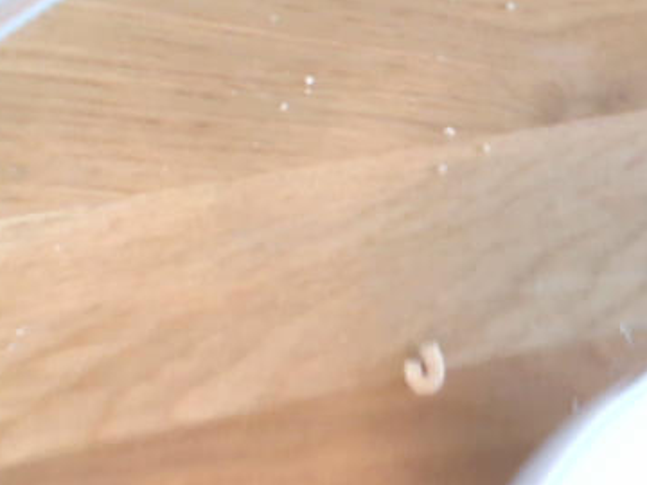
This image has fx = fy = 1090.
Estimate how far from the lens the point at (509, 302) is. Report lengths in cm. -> 23.3 centimetres
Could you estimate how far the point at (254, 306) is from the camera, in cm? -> 22.6 centimetres
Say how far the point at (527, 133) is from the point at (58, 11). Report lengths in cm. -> 10.5 centimetres
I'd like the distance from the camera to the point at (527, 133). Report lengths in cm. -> 24.4 centimetres
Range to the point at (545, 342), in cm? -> 23.2 centimetres
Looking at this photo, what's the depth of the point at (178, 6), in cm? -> 24.0 centimetres
